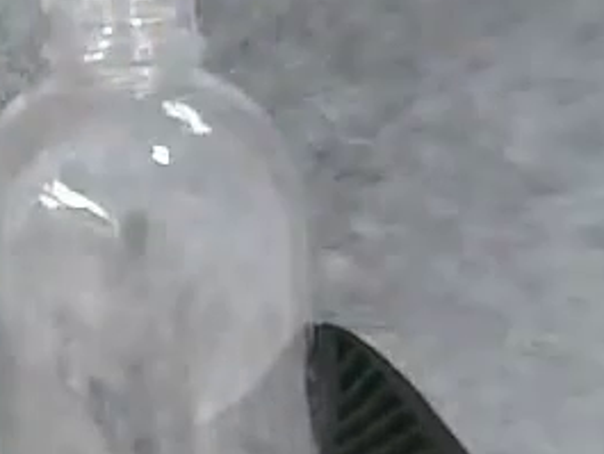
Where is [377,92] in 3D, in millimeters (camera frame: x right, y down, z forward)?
(17, -30, 230)

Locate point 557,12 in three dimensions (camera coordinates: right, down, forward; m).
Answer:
(0.058, -0.049, 0.240)

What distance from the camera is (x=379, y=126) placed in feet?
0.759

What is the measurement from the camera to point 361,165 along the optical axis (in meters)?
0.231

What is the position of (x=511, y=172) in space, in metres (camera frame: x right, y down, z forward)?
(0.048, -0.013, 0.244)

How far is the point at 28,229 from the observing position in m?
0.124

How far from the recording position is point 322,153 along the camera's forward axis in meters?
0.228

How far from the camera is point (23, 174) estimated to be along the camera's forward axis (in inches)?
4.91

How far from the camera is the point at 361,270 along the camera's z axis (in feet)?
0.774

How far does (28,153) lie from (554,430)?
0.575ft

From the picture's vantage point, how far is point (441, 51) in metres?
0.233

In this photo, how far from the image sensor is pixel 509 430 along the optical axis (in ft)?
0.842

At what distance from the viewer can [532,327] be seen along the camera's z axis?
0.832 ft
